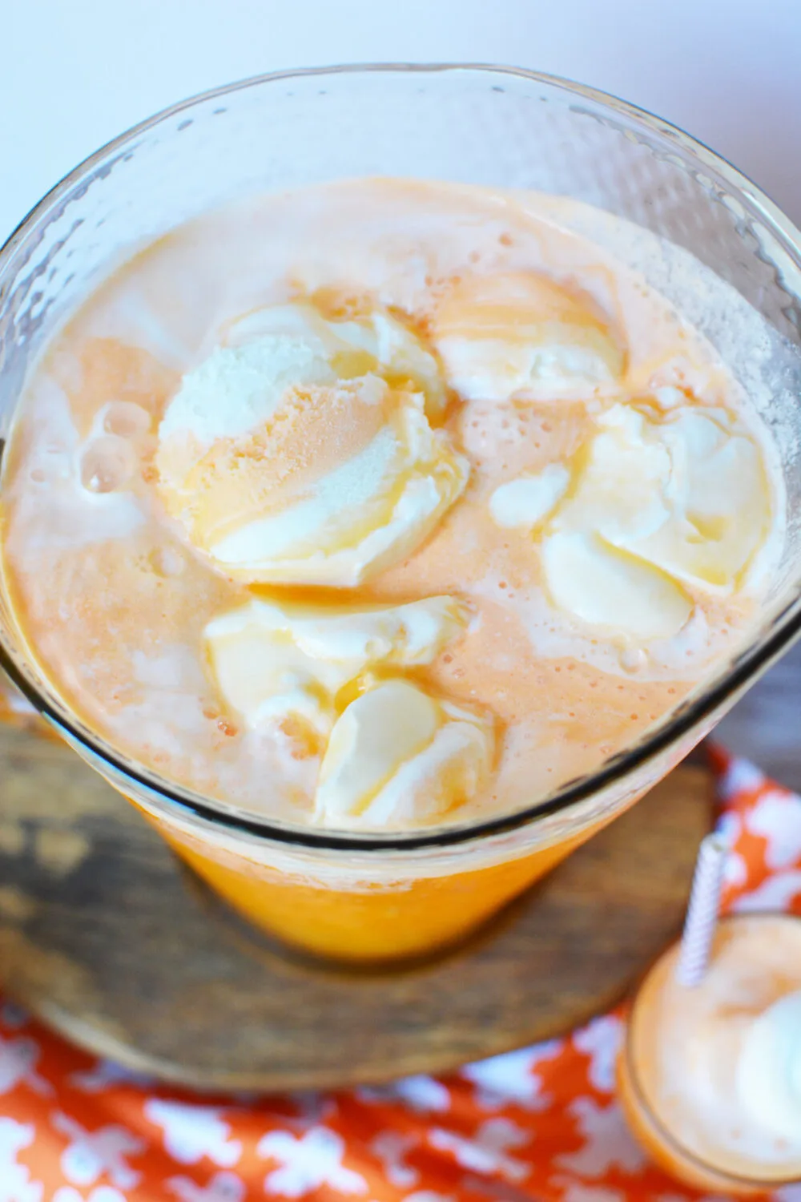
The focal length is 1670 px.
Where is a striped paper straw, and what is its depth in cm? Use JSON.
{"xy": [702, 911], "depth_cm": 48.8}
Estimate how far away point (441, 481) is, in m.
0.413
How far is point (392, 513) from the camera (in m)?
0.406
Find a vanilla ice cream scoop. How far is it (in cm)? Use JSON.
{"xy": [303, 463], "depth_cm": 40.2}
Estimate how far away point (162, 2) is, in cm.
47.6
